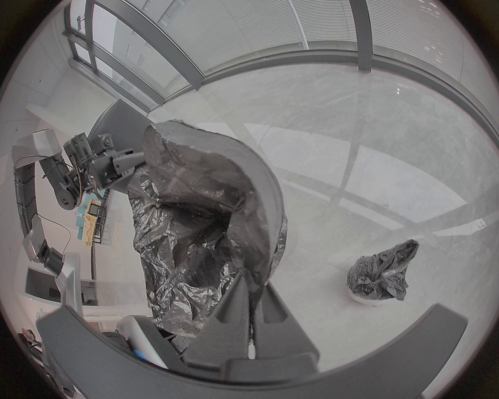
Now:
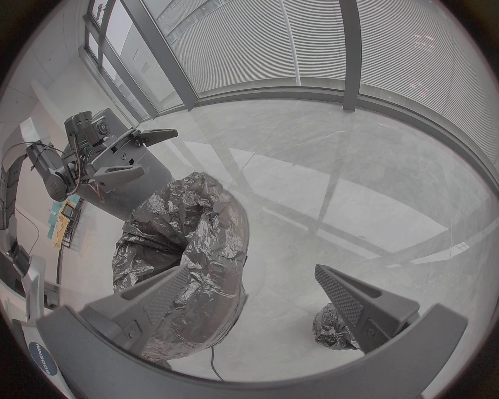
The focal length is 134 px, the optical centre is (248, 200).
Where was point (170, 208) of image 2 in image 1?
moved
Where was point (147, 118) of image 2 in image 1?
[155, 107]
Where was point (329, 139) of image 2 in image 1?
[348, 100]
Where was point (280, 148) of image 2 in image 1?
[299, 112]
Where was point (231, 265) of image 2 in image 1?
moved
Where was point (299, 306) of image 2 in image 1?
[332, 264]
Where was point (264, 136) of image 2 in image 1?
[280, 102]
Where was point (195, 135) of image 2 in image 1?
[209, 112]
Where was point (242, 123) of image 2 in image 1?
[255, 92]
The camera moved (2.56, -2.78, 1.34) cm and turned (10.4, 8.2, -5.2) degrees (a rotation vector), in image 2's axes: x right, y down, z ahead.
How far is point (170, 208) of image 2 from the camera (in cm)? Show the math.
Same point in image 1: it moved, so can't triangulate
Depth ≈ 17.9 cm
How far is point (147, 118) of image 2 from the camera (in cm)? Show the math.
Same point in image 1: (155, 107)
Lens distortion: too large to triangulate
Depth ≈ 219.9 cm
